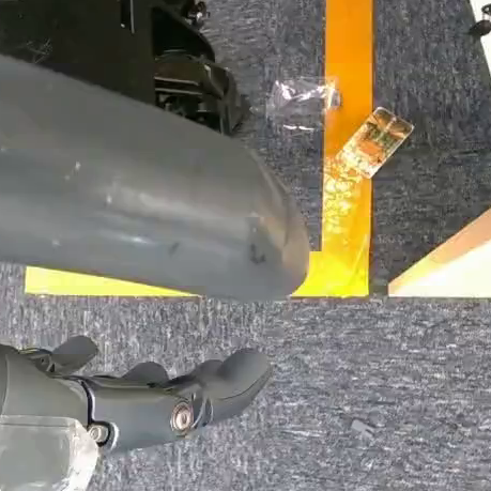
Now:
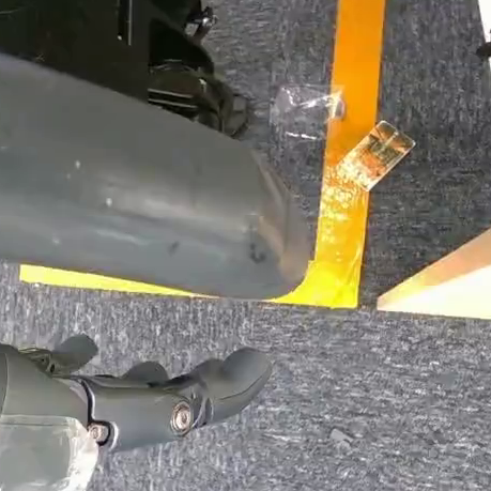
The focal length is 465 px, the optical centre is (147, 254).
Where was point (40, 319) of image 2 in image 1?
[48, 330]
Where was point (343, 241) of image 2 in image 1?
[349, 230]
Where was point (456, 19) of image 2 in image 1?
[444, 2]
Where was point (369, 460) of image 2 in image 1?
[393, 449]
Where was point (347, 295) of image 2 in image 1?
[357, 284]
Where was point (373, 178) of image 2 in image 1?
[375, 164]
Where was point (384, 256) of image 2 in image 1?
[391, 241]
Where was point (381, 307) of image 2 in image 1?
[393, 293]
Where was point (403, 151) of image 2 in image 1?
[403, 136]
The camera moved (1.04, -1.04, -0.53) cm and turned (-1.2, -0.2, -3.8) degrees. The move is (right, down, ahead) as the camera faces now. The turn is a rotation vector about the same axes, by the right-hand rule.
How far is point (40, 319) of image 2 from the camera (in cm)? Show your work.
Same point in image 1: (48, 330)
Lens distortion: small
Corrected for the turn = (48, 330) rotated by (1.2, 0.2, 3.8) degrees = (46, 313)
Parallax in x = 46 - 40 = 6 px, too small to triangulate
Depth ≈ 78.9 cm
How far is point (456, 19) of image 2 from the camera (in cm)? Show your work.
Same point in image 1: (444, 2)
Lens distortion: too large to triangulate
Depth ≈ 61.5 cm
